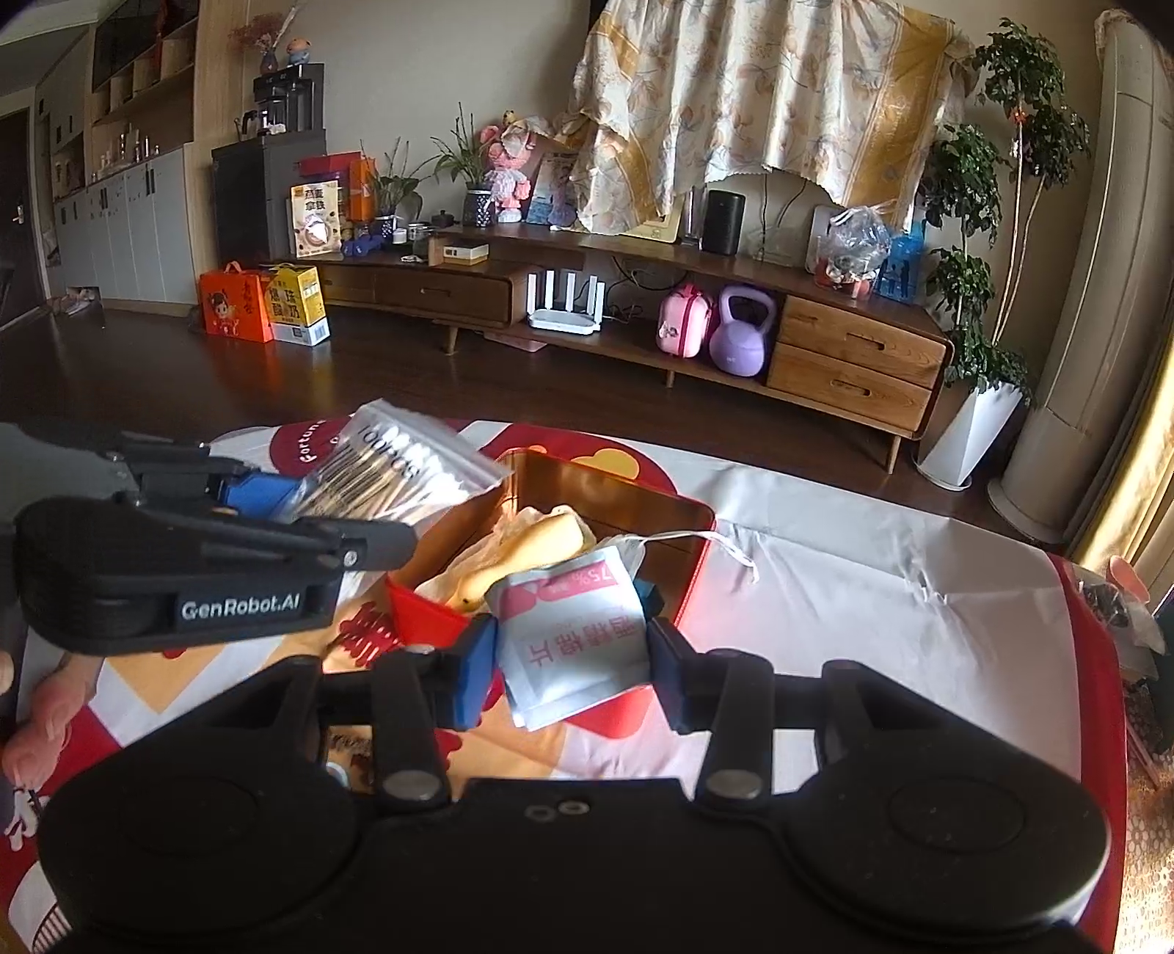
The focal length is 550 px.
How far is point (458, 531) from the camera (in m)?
0.405
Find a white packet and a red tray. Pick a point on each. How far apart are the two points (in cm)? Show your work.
White packet: pixel (576, 646), depth: about 13.2 cm
Red tray: pixel (690, 558), depth: about 37.4 cm
Offset in the image plane: about 8.0 cm
Depth offset = 37.4 - 13.2 = 24.2 cm
Distance = sqrt(offset in the image plane^2 + depth offset^2) = sqrt(8.0^2 + 24.2^2) = 25.5 cm
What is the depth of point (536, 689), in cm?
13.1
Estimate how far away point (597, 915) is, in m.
0.038
